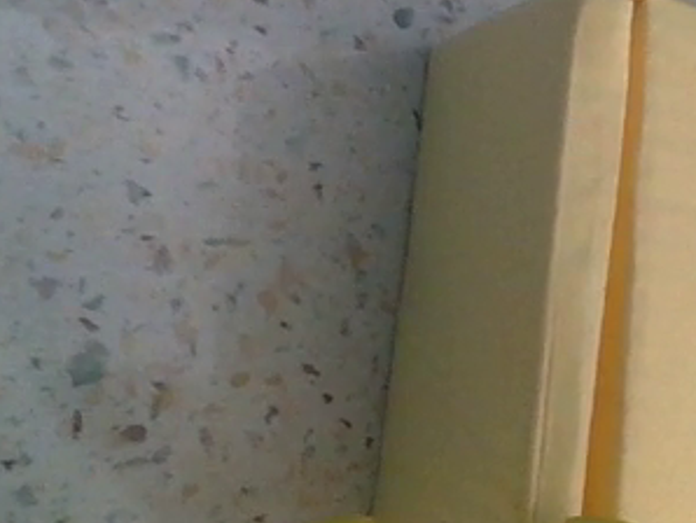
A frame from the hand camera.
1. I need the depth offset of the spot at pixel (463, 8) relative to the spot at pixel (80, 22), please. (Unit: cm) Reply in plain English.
About 2.9 cm further away.
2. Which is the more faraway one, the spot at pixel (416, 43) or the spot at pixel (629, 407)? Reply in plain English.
It would be the spot at pixel (416, 43).
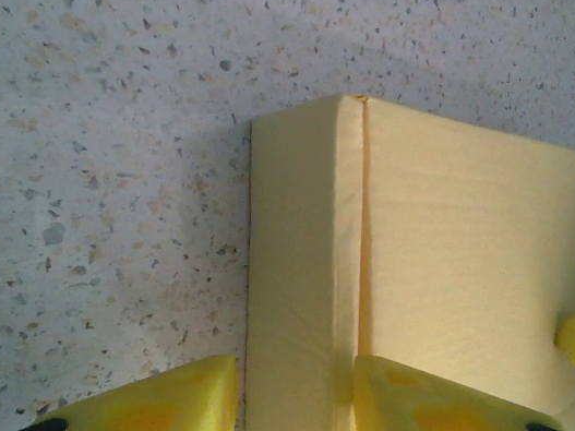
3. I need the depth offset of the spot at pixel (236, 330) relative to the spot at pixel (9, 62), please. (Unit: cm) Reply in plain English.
About 3.5 cm further away.
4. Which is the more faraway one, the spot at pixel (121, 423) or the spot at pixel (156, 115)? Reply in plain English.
It would be the spot at pixel (156, 115).
